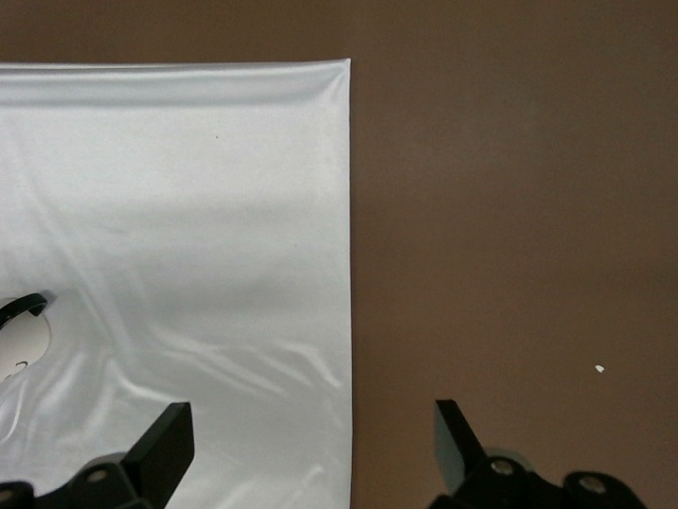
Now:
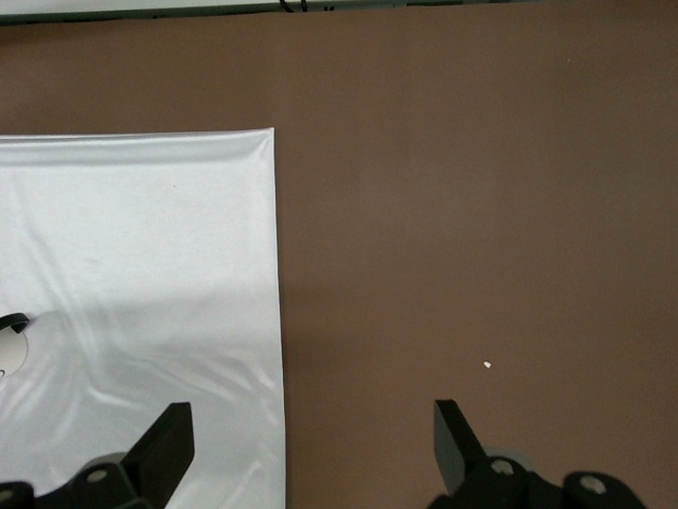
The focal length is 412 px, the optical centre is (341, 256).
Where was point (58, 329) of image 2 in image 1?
[81, 312]
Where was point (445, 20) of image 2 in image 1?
out of view
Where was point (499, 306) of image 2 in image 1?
[624, 301]
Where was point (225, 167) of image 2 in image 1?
[283, 112]
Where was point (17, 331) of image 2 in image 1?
[35, 314]
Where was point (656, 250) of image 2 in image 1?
out of view
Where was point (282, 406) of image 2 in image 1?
[349, 408]
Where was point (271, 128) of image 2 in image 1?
[347, 60]
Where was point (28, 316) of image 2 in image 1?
[45, 297]
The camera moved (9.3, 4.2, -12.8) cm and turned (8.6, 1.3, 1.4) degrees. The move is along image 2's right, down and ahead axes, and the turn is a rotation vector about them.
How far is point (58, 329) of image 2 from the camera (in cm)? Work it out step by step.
Same point in image 1: (81, 312)
Lens distortion: small
With the camera's turn undone = (81, 312) rotated by (-8.6, -1.3, -1.4) degrees = (61, 385)
Shift in y = 385 - 329 = 56 px
Pixels from centre = 385 - 256 = 129 px
Depth = (focal length * move down - pixels from centre * move ahead) / shift = (412 * 4.2 - 129 * (-12.8)) / 56 = (1730.4 - (-1651.2)) / 56 = 3381.6 / 56 = 60.4 cm
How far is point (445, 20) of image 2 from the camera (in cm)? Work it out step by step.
Same point in image 1: out of view, so can't triangulate
Depth: about 58.9 cm
